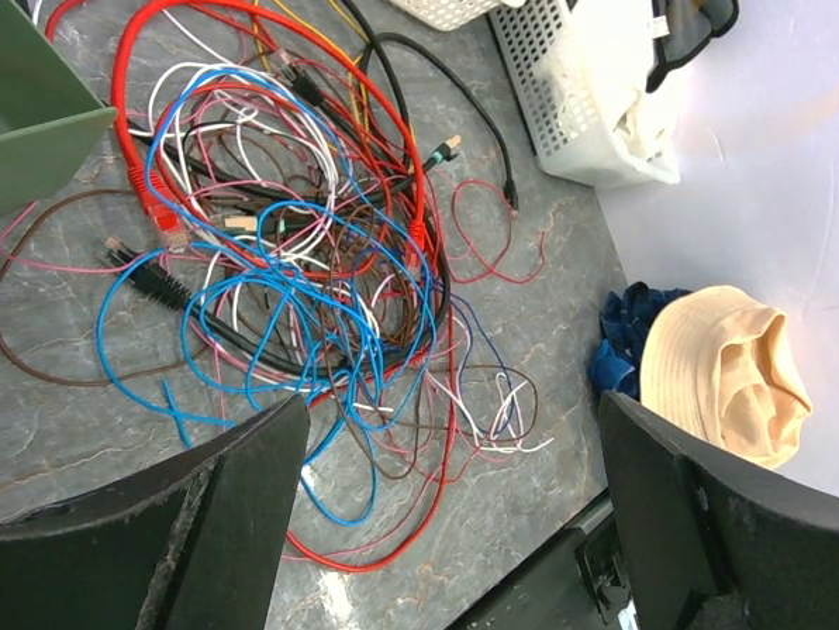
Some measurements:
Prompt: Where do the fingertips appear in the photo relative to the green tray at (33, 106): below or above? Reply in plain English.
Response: In the photo, the fingertips are below the green tray at (33, 106).

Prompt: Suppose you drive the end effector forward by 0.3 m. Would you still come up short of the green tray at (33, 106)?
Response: no

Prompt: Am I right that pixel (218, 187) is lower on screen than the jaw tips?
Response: No.

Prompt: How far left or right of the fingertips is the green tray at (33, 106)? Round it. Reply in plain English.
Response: 0.17 m left, approximately.

